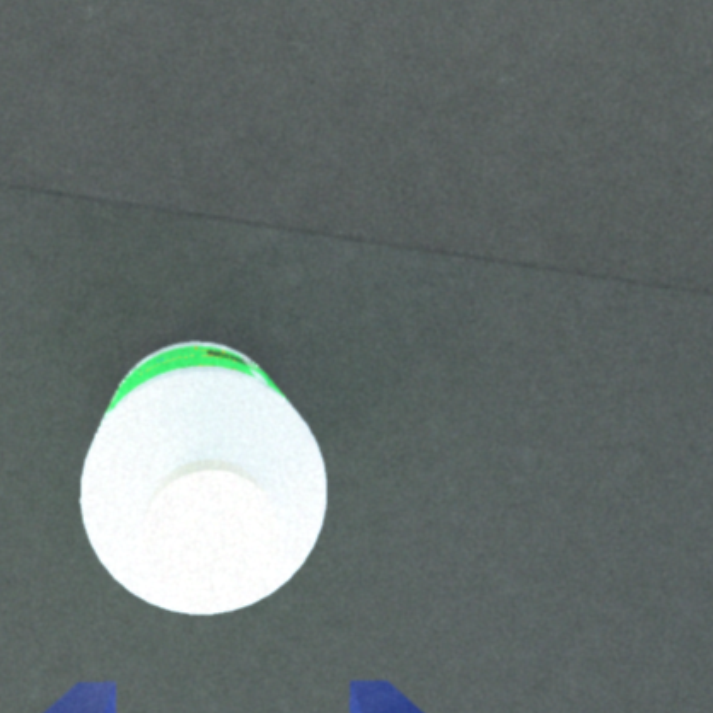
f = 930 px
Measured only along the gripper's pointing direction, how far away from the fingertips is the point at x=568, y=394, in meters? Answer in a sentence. The forward distance from the fingertips along the approach axis to the point at x=568, y=394 is 0.185 meters.
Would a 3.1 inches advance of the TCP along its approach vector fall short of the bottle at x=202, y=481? no
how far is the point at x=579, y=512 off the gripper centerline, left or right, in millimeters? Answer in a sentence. Centering the tool tip on the point at x=579, y=512 calls for a sideways translation of 129 millimeters to the right.
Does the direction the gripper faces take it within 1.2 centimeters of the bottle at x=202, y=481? no
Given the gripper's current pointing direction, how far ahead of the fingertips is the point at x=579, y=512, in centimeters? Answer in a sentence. Ignoring sideways offset, the point at x=579, y=512 is ahead of the fingertips along the approach axis by 18.5 centimeters.
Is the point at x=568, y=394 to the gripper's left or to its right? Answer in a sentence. To center on the point at x=568, y=394, the arm must translate right.
